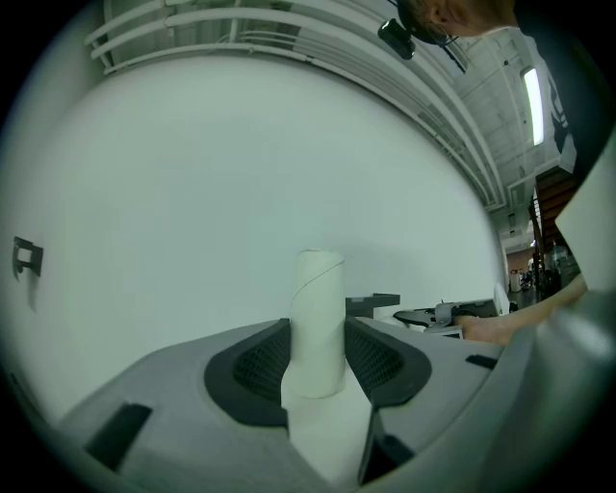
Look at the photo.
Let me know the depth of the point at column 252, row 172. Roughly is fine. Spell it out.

thirteen inches

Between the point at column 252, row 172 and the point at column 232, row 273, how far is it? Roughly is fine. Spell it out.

ten inches

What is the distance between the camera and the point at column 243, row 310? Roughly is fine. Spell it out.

ten inches

